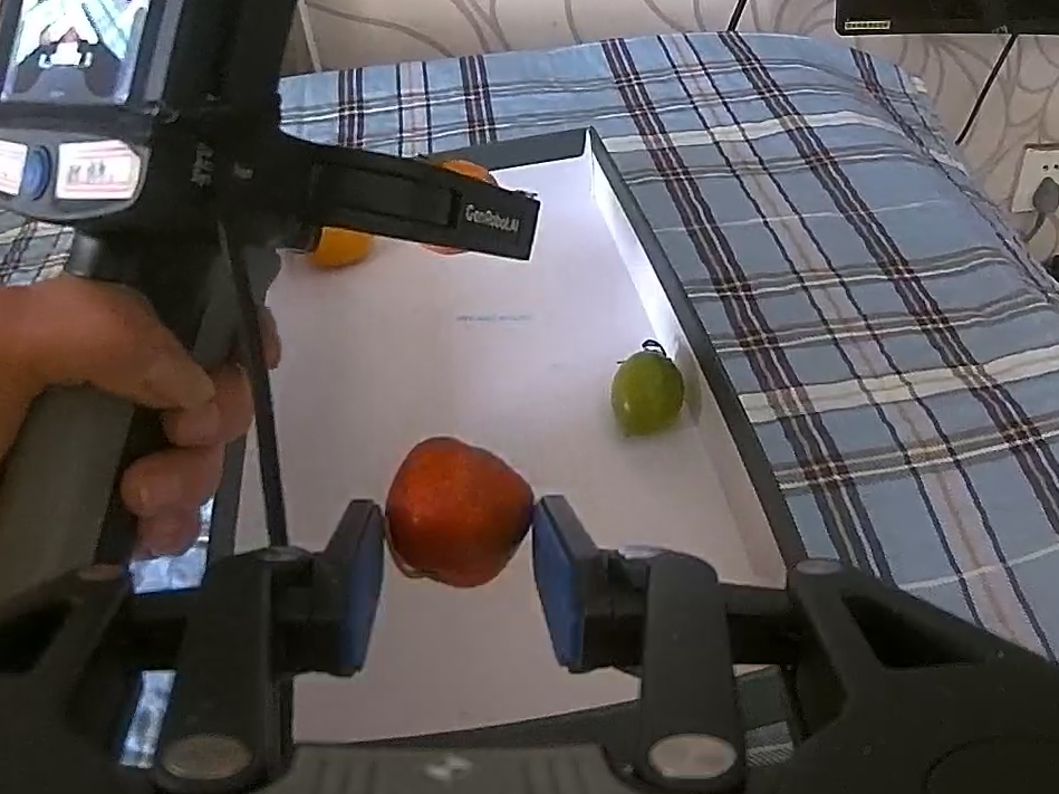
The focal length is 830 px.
> Looking at the picture, what's the actual width of the green fruit seen at [648, 392]?
A) 223 mm
B) 28 mm
C) 56 mm
D) 112 mm
B
> Is the red fruit seen at [459, 513] or the green fruit seen at [648, 392] the nearer one?
A) the green fruit
B) the red fruit
B
